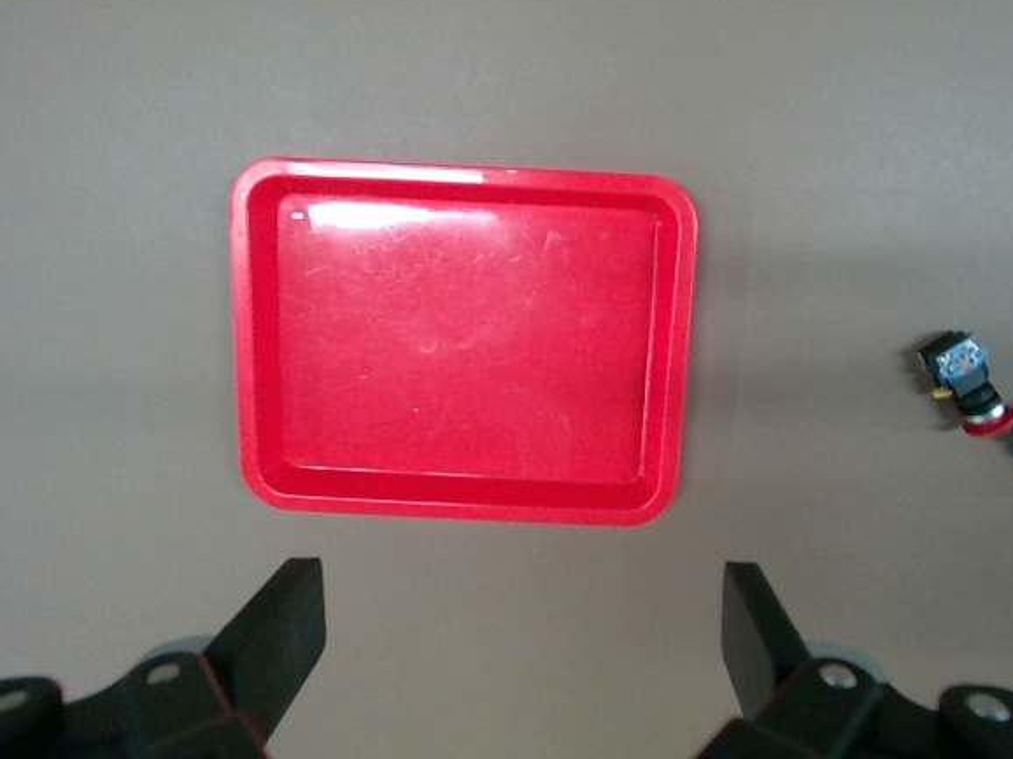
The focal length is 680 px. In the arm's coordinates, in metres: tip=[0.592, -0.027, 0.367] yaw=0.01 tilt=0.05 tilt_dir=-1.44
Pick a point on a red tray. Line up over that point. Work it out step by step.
Red tray: pixel (461, 337)
Spot straight below the gripper: (550, 359)
Error right in the picture ≈ -0.068 m
Error up in the picture ≈ 0.019 m
Picture right, in the arm's axes = (cos(yaw), sin(yaw)) = (cos(0.01), sin(0.01)) = (1.000, 0.010)
Picture up, in the arm's axes = (-sin(yaw), cos(yaw)) = (-0.010, 1.000)
Move = error right × picture right + error up × picture up = -0.068 × (1.000, 0.010) + 0.019 × (-0.010, 1.000) = (-0.068, 0.018) m
Target = tip + move = (0.592, -0.027) + (-0.068, 0.018) = (0.524, -0.009) m
Length of the move = √((-0.068)² + 0.018²) = 0.070 m
Lined up to begin with (within 0.02 m)? 0.070 ≥ 0.02, so no
